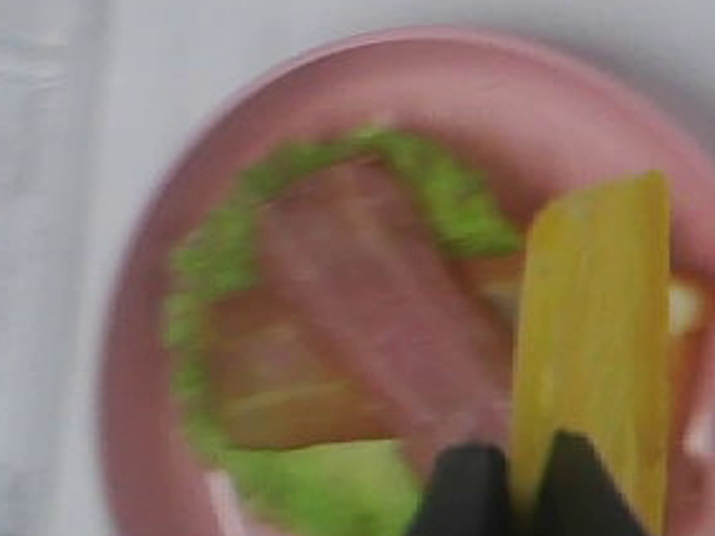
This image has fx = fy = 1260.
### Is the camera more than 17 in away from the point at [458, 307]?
no

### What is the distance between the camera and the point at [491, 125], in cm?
approx. 33.8 cm

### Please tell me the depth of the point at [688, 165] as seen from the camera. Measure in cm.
approx. 30.5 cm

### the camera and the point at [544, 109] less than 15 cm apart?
no

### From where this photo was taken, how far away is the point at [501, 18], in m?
approx. 0.347 m

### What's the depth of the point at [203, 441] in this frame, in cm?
approx. 35.5 cm

